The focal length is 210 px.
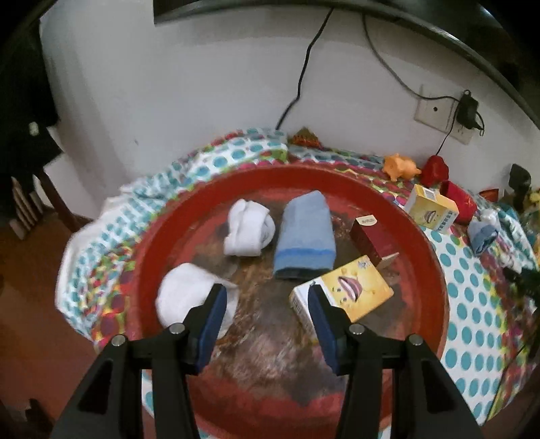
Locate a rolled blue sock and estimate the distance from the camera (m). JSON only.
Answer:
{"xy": [305, 239], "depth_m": 0.194}

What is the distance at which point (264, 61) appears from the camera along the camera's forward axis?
0.31 m

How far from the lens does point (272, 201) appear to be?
294mm

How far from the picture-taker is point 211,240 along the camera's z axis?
24.7 centimetres

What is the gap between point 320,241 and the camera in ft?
0.64

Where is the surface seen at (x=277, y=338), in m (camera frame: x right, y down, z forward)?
(0.011, 0.095, 0.171)

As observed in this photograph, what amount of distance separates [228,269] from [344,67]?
0.41 metres

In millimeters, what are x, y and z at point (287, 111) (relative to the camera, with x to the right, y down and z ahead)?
(45, -258, 388)

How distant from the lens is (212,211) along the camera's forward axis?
27.8 cm

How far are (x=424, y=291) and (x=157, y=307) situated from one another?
28.0 cm

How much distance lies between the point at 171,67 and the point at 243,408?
2.017ft

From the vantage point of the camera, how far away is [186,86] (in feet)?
1.24

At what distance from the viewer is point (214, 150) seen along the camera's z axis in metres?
0.37

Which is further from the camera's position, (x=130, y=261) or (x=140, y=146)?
(x=140, y=146)

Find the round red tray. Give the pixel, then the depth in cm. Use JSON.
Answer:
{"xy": [429, 256], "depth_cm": 18.7}

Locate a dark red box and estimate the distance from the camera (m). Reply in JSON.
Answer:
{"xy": [373, 241], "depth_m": 0.207}

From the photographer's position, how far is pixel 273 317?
185 millimetres

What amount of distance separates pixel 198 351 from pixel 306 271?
0.464ft

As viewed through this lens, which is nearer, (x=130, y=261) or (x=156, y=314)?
(x=156, y=314)

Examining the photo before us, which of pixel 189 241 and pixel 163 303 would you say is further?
pixel 189 241

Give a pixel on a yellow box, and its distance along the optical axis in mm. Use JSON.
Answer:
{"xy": [348, 293], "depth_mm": 167}
